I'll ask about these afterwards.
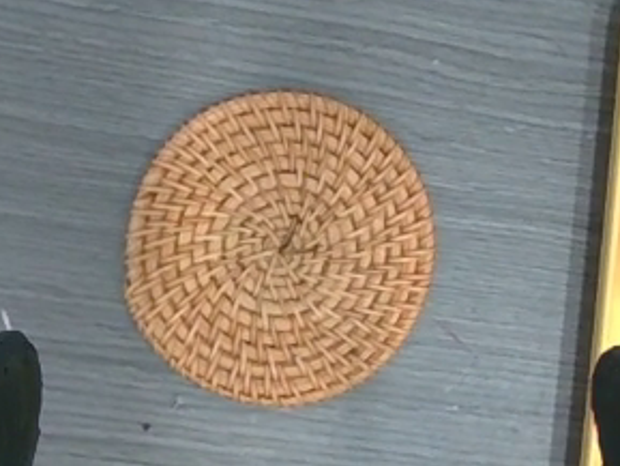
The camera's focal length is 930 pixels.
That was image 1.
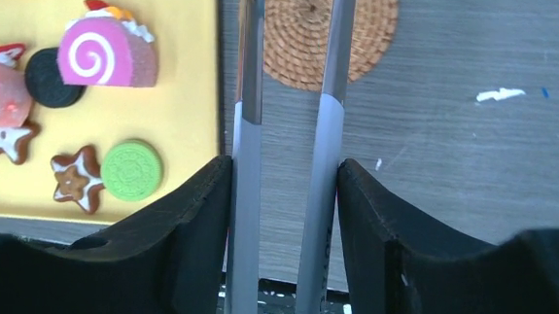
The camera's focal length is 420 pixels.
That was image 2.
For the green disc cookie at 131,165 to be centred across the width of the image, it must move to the right.
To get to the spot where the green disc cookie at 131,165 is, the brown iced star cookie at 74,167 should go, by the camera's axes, 0.05 m right, 0.00 m up and 0.01 m back.
